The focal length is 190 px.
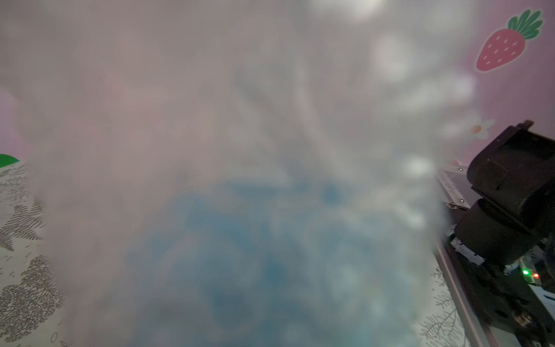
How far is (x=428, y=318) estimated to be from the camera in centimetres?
19.0

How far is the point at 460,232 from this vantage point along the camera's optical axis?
0.824ft

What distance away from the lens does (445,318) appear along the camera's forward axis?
0.191m

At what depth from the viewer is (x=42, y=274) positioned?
0.194 m

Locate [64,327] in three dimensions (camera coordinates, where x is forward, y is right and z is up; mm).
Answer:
(165, -177, -119)

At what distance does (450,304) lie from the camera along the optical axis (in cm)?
20.1

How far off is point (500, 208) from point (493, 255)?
0.056 m

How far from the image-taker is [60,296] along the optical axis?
0.182m

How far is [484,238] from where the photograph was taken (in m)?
0.229

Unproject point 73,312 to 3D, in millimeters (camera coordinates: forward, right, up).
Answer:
(173, -178, -113)

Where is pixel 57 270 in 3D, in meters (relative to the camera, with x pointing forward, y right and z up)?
(0.196, -0.218, -0.088)

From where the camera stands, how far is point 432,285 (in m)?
0.216

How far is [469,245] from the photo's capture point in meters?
0.240
